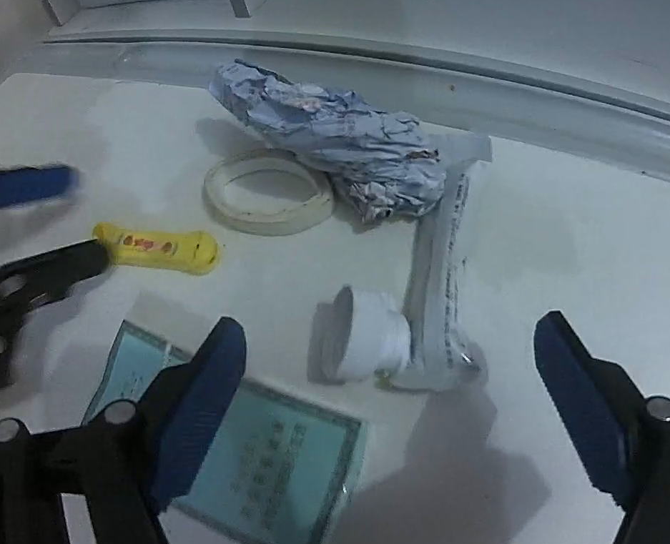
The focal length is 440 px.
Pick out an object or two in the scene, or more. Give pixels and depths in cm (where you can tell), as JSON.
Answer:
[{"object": "yellow flat wrapper", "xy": [160, 247], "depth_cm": 17.7}, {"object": "cap", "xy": [389, 335], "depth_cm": 13.2}, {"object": "crumpled blue-white paper", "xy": [332, 142], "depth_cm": 14.9}, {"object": "light-blue packet", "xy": [260, 464], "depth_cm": 13.2}, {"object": "tape ring", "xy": [269, 194]}]

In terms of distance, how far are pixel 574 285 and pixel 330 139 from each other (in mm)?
104

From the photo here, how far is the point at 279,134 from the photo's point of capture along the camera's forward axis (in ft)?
0.499

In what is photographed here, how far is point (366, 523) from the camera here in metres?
0.127

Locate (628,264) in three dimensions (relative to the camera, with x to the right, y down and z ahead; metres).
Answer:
(0.113, 0.000, 0.144)

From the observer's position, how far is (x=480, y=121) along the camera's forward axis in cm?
18.6

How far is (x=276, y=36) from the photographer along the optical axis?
0.789 feet

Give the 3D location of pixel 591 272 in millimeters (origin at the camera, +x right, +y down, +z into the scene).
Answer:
(96, 2, 146)

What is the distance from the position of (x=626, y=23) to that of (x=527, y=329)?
0.218 meters

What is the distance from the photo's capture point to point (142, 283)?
18.2 cm

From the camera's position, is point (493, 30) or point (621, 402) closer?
point (621, 402)

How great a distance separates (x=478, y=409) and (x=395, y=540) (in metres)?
0.052

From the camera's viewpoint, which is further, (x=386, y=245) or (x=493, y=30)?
(x=493, y=30)

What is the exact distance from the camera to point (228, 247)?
18.2 cm

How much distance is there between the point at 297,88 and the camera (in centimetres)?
15.1

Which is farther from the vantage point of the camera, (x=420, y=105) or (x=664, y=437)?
(x=420, y=105)

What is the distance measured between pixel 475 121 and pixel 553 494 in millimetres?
160

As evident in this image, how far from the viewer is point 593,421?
7.4cm
